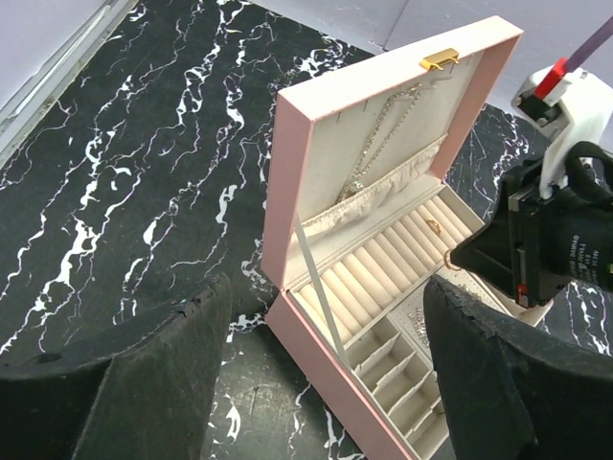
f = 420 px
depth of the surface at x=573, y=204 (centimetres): 25
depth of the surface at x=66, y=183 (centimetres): 42
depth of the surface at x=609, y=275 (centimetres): 23
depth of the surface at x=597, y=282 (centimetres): 24
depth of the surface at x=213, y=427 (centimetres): 35
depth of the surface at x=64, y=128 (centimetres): 45
